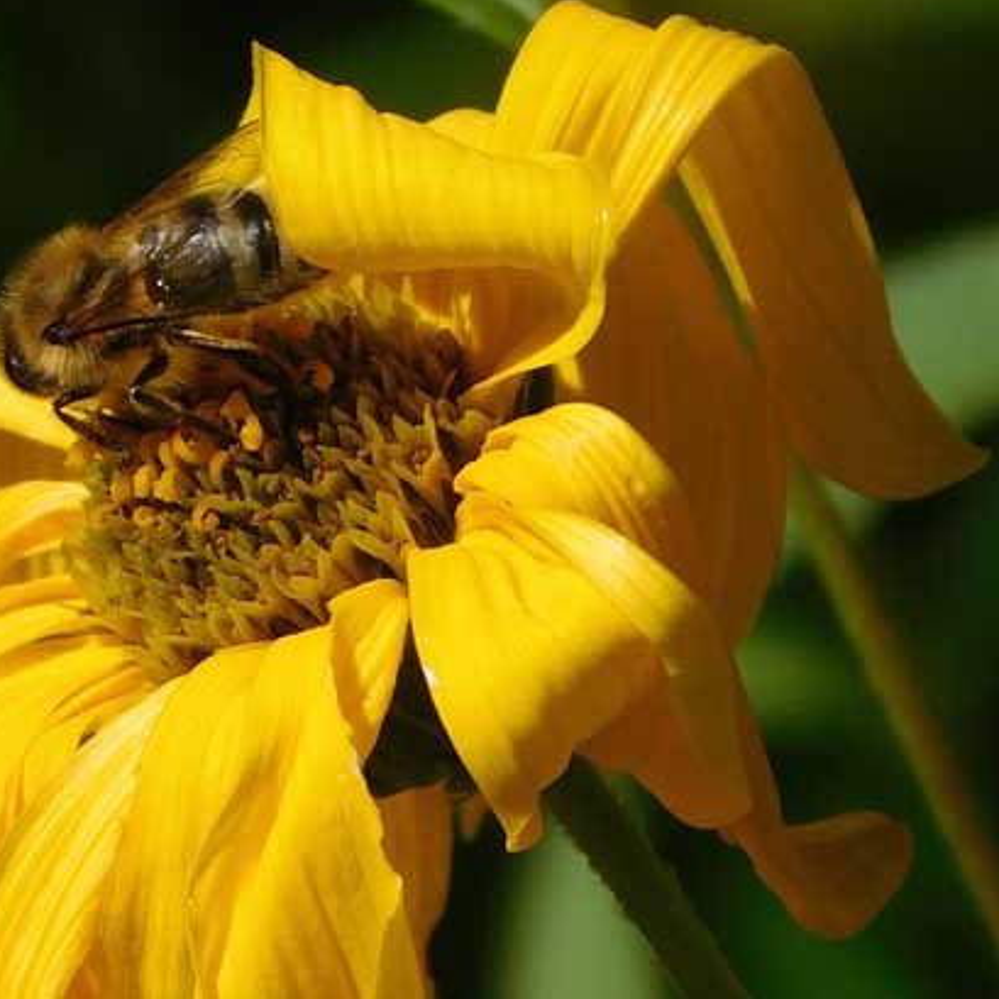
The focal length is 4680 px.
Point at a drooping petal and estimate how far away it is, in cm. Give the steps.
Position in the image: (748, 218)
Edge pixels: (572, 3), (948, 477)
Span in the image = sqrt((948 - 572)**2 + (477 - 3)**2) = 605 px
True span ~ 2.3 cm
Distance = focal length * true span / span in the image = 4680 * 2.3 / 605 = 17.8 cm
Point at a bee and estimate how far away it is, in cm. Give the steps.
Position in the image: (145, 299)
Edge pixels: (28, 392), (267, 203)
Span in the image = sqrt((267 - 28)**2 + (392 - 203)**2) = 305 px
True span ~ 1.2 cm
Distance = focal length * true span / span in the image = 4680 * 1.2 / 305 = 18.4 cm
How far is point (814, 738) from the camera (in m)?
0.236
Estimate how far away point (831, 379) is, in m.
0.176
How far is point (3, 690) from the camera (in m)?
0.189
